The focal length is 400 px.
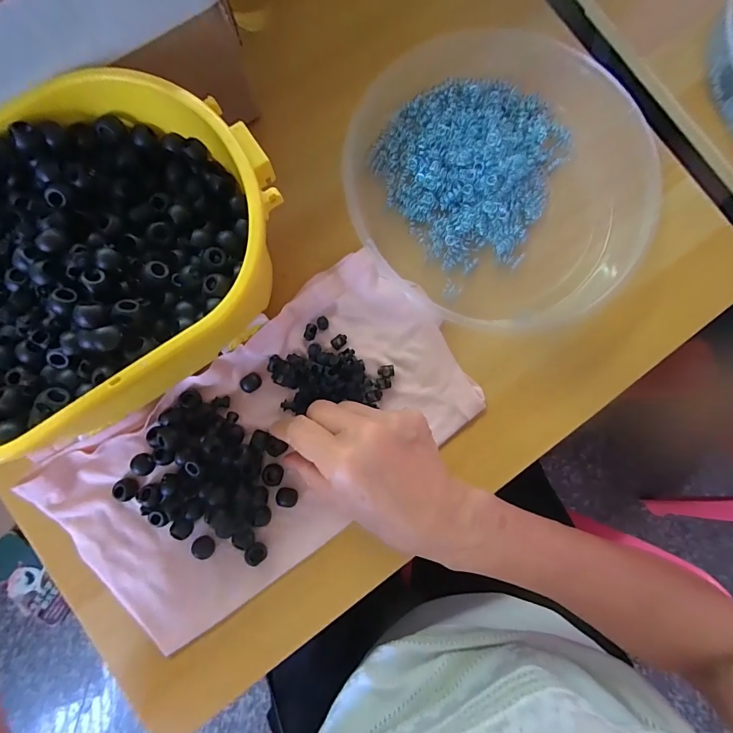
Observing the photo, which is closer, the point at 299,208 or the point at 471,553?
the point at 471,553

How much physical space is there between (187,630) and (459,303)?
12.34 inches

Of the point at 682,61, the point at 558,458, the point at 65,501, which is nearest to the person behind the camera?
the point at 65,501

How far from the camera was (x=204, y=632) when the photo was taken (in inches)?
11.15

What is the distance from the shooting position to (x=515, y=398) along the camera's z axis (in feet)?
1.044

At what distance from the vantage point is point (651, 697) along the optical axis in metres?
0.298

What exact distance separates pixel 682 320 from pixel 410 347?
0.747 ft

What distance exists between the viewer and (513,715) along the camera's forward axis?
0.232 m

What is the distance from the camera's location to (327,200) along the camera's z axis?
0.326 m

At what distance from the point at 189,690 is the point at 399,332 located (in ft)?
0.982

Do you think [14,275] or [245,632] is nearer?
[14,275]

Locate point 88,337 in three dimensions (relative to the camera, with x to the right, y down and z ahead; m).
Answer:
(-0.146, -0.015, 0.209)

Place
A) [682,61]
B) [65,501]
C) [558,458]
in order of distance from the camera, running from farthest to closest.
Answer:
[558,458] > [682,61] > [65,501]

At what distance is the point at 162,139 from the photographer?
0.823 feet

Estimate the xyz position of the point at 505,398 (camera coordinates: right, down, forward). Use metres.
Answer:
(0.112, 0.025, 0.319)

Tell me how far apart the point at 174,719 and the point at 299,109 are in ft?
1.531

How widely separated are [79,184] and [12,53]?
0.206 ft

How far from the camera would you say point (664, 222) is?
0.342 metres

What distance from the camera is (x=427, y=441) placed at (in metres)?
0.246

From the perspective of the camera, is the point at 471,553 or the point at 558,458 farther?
the point at 558,458

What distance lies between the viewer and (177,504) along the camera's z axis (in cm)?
28.0

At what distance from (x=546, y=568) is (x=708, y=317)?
0.818 ft

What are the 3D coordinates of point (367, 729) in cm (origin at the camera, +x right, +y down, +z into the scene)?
(0.1, 28.3, 31.2)
